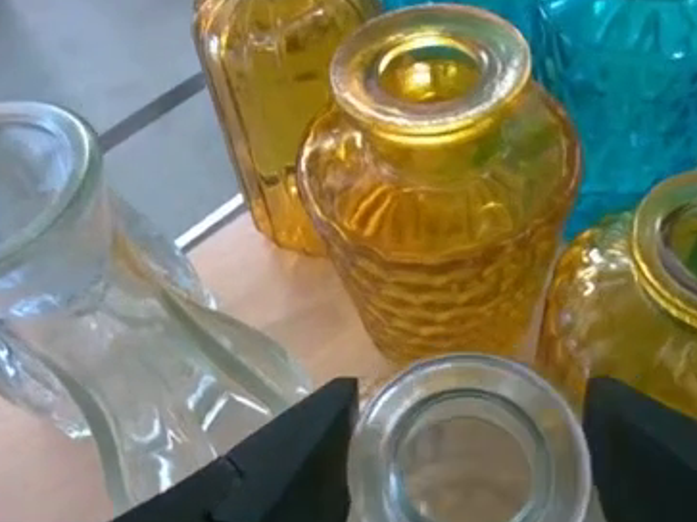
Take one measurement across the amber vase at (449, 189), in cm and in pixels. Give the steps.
Physical span ≈ 6.7 cm
Edges: (305, 141), (560, 226)
Span in pixels = √((560 − 305)² + (226 − 141)²) = 269 px
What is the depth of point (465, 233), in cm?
14.2
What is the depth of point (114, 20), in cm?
193.1
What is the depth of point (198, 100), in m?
1.68
